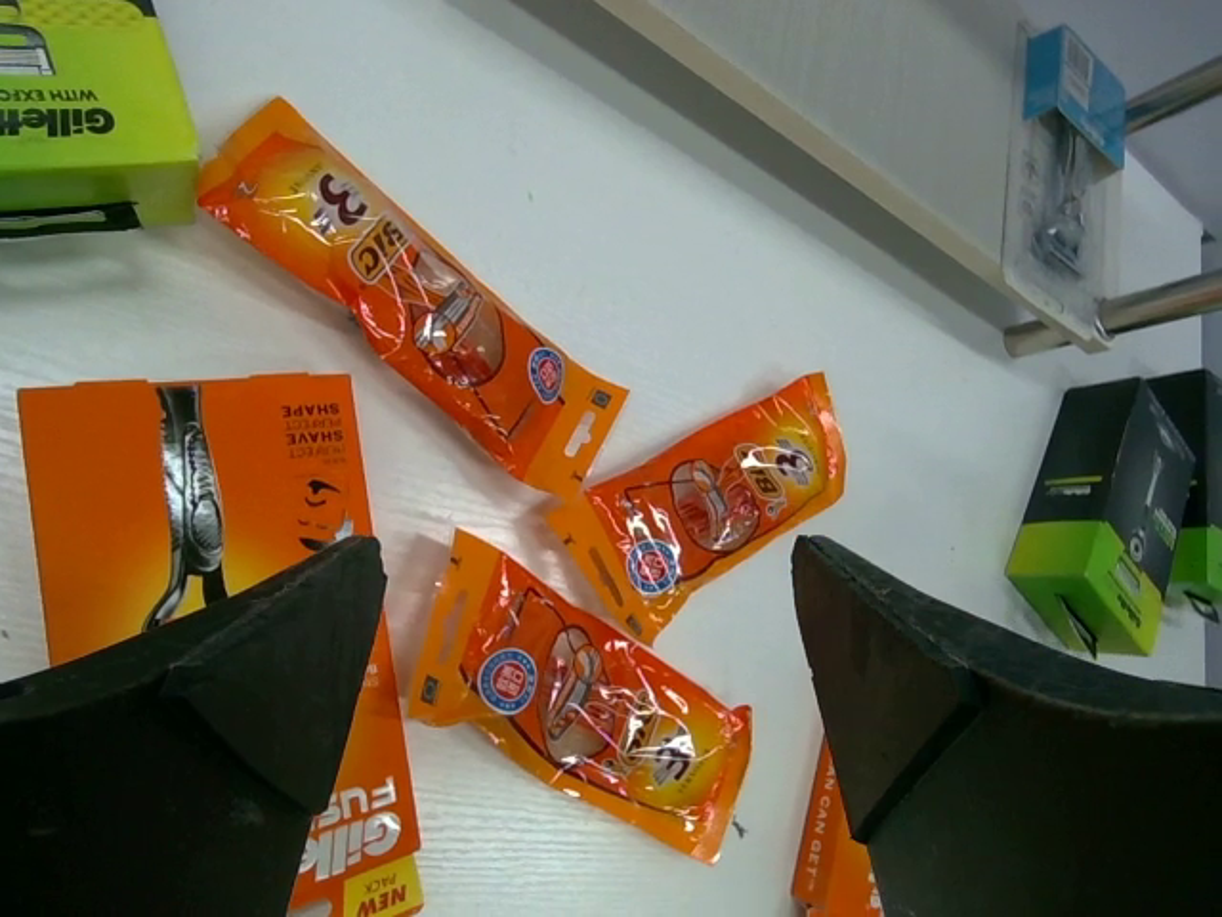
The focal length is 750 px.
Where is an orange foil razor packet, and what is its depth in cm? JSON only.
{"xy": [663, 526], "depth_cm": 34.8}
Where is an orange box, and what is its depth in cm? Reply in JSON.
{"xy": [180, 491], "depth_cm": 23.9}
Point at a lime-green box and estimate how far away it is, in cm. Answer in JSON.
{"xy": [100, 151], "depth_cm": 21.5}
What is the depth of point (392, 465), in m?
0.302
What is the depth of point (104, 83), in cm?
21.7
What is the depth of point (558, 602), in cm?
31.9
